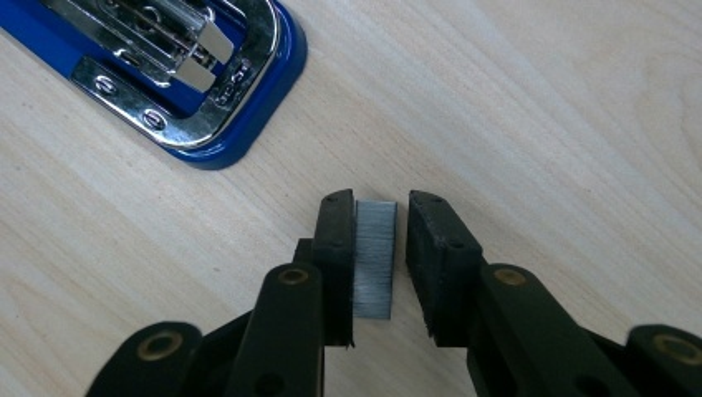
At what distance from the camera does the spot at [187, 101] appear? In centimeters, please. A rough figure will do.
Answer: 11
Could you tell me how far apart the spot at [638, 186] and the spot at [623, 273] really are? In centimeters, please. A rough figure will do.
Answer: 3
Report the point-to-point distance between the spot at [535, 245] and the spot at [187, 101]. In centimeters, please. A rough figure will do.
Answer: 12
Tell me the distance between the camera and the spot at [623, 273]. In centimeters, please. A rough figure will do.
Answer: 11
